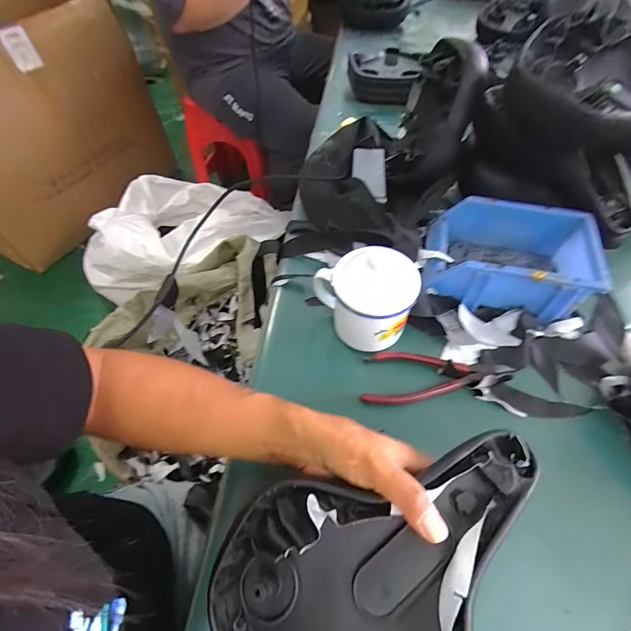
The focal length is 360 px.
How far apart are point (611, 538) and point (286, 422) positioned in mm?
301

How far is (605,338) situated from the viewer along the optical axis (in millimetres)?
395

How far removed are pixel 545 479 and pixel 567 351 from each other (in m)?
0.14

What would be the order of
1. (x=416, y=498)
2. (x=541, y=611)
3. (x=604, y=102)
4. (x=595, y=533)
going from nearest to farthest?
(x=416, y=498), (x=541, y=611), (x=595, y=533), (x=604, y=102)

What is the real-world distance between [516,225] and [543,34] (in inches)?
8.73

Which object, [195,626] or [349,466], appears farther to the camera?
[195,626]

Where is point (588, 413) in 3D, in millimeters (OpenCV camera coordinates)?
(277, 100, 360)

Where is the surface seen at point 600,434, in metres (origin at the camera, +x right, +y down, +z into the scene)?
(0.282, 0.118, 0.352)

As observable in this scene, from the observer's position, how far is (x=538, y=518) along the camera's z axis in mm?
320

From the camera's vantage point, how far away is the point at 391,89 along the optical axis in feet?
2.43

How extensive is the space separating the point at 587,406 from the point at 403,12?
1252mm

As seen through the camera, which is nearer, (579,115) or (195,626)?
(195,626)

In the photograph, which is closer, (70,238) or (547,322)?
(547,322)

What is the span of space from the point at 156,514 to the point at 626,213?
65.5 centimetres

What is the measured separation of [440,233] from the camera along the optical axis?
1.498 feet

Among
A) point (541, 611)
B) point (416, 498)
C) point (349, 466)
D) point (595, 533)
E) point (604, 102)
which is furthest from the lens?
point (604, 102)

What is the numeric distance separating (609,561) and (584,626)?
5.8cm

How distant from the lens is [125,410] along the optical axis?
297 mm

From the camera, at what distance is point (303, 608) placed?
0.25 metres

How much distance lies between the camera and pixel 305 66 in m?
1.43

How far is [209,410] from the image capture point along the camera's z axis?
0.29m

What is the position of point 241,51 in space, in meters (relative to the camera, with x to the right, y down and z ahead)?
(-0.246, -0.873, 1.191)

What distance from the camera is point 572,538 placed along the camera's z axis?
311 mm
